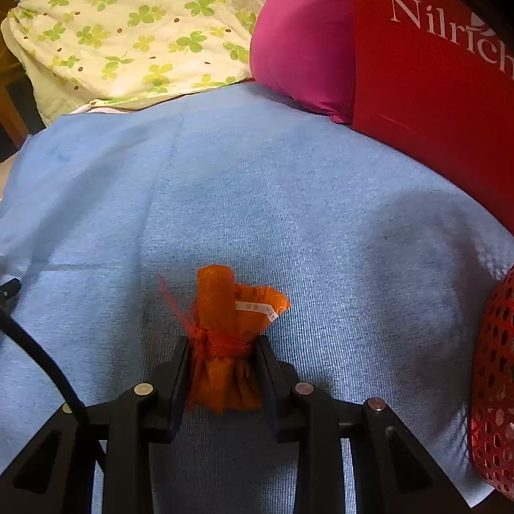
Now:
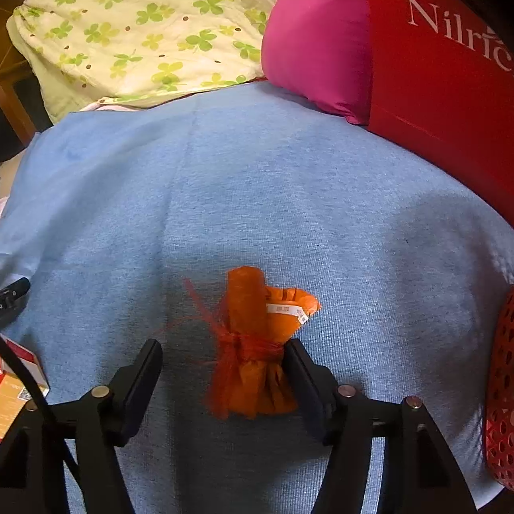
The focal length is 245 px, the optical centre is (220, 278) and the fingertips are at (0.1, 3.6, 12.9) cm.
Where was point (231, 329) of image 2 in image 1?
[200, 326]
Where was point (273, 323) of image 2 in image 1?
[242, 320]
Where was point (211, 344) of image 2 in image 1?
[183, 340]
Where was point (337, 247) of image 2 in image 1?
[311, 245]
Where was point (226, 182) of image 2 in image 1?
[207, 183]
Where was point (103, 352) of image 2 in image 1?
[85, 348]
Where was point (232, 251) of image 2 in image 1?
[208, 250]
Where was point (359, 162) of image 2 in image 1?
[341, 161]
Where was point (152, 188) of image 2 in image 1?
[136, 190]
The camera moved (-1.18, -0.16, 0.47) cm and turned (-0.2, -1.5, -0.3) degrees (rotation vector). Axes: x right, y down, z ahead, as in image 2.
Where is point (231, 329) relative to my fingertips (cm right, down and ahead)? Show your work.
Same point in image 1: (200, 326)
Lens distortion: small
Corrected for the turn = (200, 326) rotated by (0.2, 1.5, 0.3) degrees = (206, 325)
Shift in x = 206 - 231 = -25 px
Pixels from centre = 206 - 220 = -14 px
Depth = (focal length · move right - pixels from centre · move ahead) / shift = (245 · (-1.18) - (-14) · 0.47) / (-25) = (-289.1 - (-6.58)) / (-25) = -282.52 / (-25) = 11.3 cm
Right of the camera = (x - centre x) · depth / focal length = (231 - 220) · 11.3 / 245 = 0.5 cm
Down from the camera = (y - centre y) · depth / focal length = (329 - 278) · 11.3 / 245 = 2.4 cm
Offset = (right, down, depth) - fingertips = (0.5, 2.4, 11.3) - (0.1, 3.6, 12.9) = (0.4, -1.2, -1.6) cm
Between the fingers? maybe
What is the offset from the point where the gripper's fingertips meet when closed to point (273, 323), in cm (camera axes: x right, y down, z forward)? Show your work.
Same point in image 1: (242, 320)
Lens distortion: small
Corrected for the turn = (242, 320) rotated by (0.2, 1.5, 0.3) degrees = (248, 319)
Shift in x = 248 - 273 = -25 px
Pixels from centre = 248 - 220 = 28 px
Depth = (focal length · move right - pixels from centre · move ahead) / shift = (245 · (-1.18) - 28 · 0.47) / (-25) = (-289.1 - 13.16) / (-25) = -302.26 / (-25) = 12.1 cm
Right of the camera = (x - centre x) · depth / focal length = (273 - 220) · 12.1 / 245 = 2.6 cm
Down from the camera = (y - centre y) · depth / focal length = (323 - 278) · 12.1 / 245 = 2.2 cm
Offset = (right, down, depth) - fingertips = (2.6, 2.2, 12.1) - (0.1, 3.6, 12.9) = (2.5, -1.4, -0.8) cm
Between the fingers? maybe
